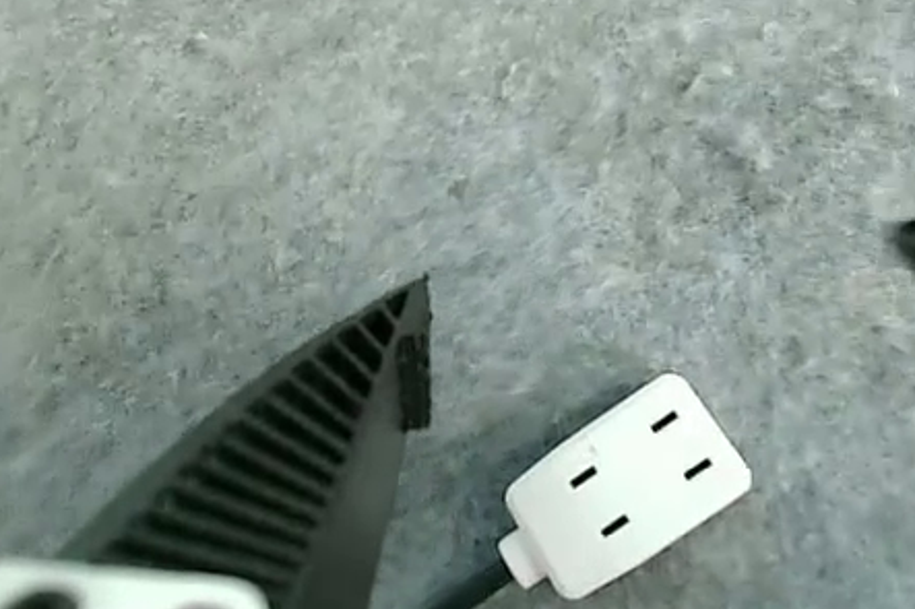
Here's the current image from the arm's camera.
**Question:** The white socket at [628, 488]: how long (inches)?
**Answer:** Approximately 2.2 inches

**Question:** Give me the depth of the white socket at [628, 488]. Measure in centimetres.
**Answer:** Approximately 20.1 centimetres

